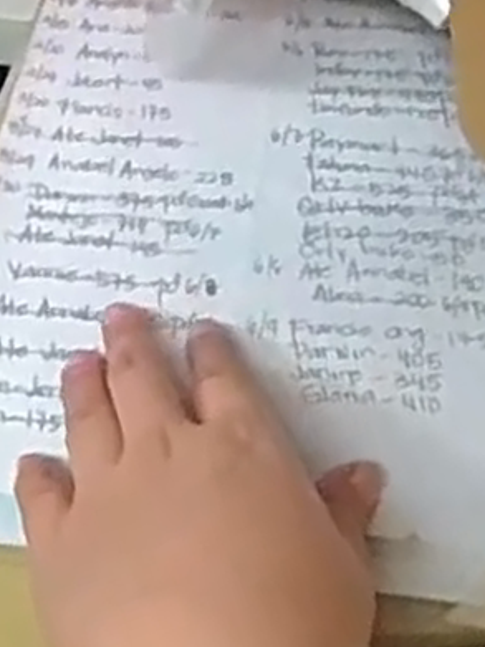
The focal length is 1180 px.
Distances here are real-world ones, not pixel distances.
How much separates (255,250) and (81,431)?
10.9 centimetres

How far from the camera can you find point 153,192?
0.459 meters

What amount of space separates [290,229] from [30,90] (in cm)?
13.3

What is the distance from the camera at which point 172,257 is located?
0.442 meters

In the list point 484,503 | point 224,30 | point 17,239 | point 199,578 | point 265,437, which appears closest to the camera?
point 199,578

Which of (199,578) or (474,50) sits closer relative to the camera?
(199,578)

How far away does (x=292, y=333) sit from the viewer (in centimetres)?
42.4

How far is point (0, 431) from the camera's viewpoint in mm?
405

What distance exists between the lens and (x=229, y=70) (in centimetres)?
49.1

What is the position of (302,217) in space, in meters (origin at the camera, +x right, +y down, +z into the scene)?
(0.023, -0.040, 0.450)

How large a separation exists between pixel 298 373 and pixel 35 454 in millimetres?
93

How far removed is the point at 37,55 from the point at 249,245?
0.458 feet

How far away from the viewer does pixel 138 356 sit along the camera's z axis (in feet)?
1.244

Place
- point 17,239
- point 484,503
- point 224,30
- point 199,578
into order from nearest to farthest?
point 199,578 → point 484,503 → point 17,239 → point 224,30

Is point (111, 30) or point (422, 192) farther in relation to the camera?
point (111, 30)

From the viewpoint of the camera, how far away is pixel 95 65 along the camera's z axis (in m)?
0.498

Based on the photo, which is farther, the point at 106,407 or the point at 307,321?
the point at 307,321

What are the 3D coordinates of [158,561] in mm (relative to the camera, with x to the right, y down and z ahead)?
(-20, 56, 290)

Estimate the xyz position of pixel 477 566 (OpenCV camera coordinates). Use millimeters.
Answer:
(71, 73, 377)

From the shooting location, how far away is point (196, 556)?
0.949 ft

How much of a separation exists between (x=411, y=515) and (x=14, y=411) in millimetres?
137

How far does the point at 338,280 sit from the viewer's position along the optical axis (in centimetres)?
43.5

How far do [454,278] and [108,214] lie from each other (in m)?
0.133
